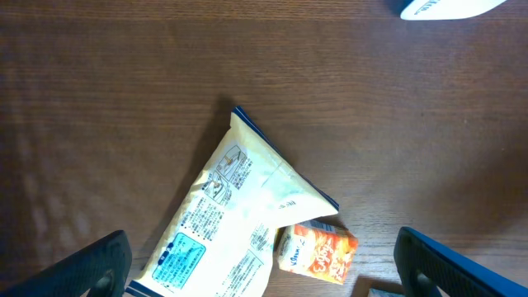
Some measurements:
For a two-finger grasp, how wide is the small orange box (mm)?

79

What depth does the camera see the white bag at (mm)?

259

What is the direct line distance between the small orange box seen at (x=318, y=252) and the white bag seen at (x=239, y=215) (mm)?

93

